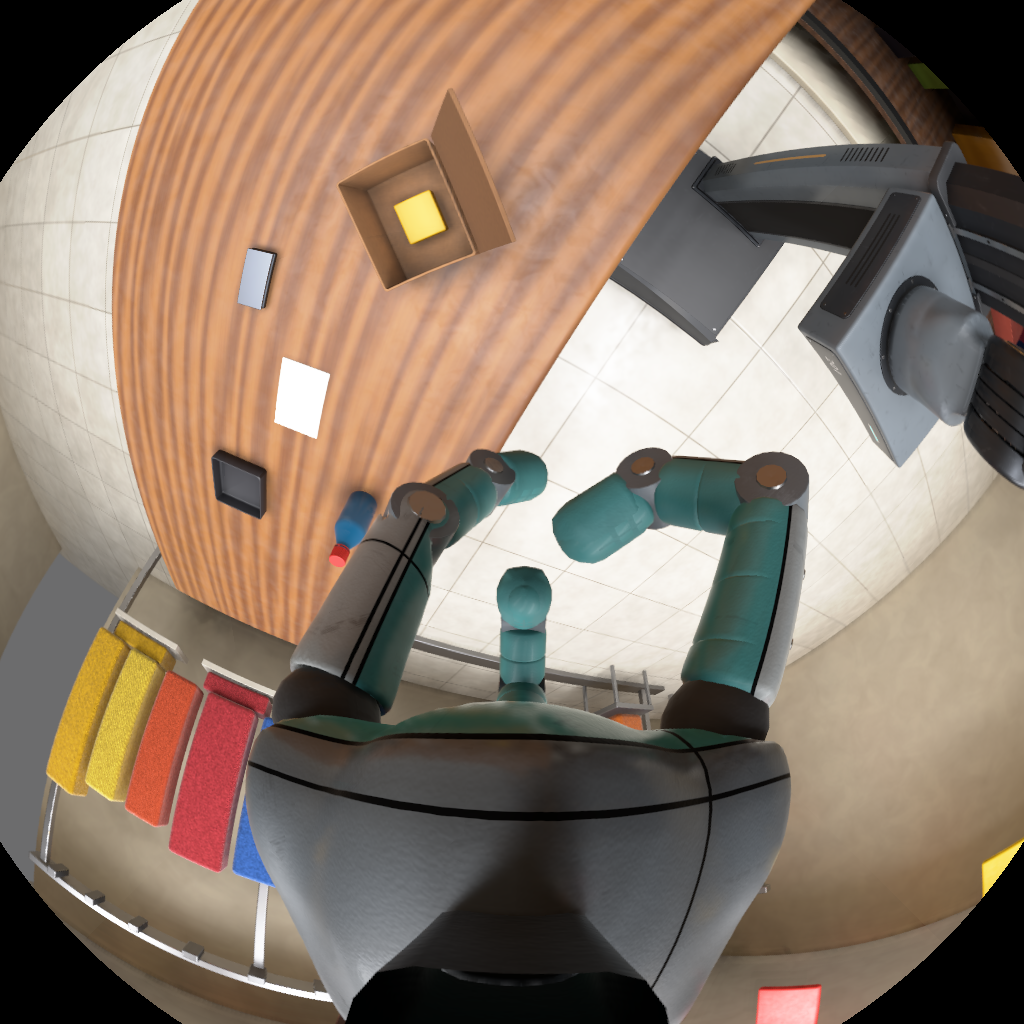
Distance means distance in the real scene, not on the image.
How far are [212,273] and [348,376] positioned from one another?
1.028ft

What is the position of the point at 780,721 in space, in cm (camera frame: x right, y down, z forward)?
(323.8, 252.7, 307.8)

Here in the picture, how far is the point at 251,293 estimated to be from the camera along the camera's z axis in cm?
37.7

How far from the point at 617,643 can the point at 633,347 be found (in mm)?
2192

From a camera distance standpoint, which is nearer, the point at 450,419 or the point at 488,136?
the point at 488,136

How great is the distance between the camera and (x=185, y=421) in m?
0.527

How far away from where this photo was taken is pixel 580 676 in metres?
2.999

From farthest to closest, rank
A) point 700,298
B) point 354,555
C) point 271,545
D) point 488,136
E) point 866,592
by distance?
point 866,592 > point 700,298 > point 271,545 > point 488,136 > point 354,555

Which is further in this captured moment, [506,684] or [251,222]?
[251,222]

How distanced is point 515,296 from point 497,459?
0.405 metres

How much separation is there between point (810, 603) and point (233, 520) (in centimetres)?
375.5

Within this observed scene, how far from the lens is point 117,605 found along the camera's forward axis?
1.983 m

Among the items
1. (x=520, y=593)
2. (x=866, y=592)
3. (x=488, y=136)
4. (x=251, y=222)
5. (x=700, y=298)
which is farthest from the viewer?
(x=866, y=592)

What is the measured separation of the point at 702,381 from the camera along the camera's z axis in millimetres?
1246

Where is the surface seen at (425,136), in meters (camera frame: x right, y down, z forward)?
(-0.105, -0.455, 0.268)

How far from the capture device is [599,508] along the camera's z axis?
89mm

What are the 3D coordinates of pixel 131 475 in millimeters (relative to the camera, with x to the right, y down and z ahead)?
(-2668, -256, 1569)

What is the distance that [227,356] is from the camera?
0.451m

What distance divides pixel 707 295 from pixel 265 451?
116.4 cm

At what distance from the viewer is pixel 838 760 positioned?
214.0cm

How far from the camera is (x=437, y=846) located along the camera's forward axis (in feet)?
0.063

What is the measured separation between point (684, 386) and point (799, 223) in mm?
861

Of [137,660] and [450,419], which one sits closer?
[450,419]
